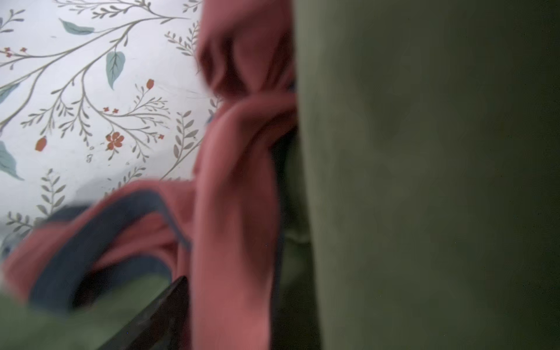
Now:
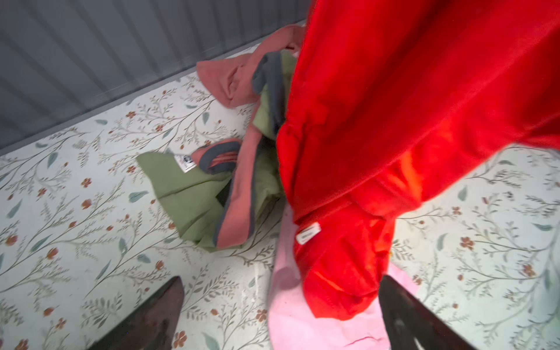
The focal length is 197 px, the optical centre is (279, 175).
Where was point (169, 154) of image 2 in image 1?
out of view
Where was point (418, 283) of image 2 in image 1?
out of view
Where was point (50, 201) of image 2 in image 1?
out of view
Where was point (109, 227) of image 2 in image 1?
out of view
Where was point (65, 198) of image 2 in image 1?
out of view
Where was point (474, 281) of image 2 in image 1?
out of view
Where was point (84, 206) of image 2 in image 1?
out of view
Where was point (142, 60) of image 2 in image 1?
out of view
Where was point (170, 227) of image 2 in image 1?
out of view
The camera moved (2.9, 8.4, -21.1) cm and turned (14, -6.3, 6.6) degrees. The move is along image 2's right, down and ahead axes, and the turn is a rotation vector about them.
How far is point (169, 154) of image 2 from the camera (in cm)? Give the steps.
Same point in image 1: out of view, so can't triangulate
Depth ≈ 35.2 cm
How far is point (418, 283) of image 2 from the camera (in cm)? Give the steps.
Same point in image 1: out of view, so can't triangulate
Depth ≈ 27.1 cm
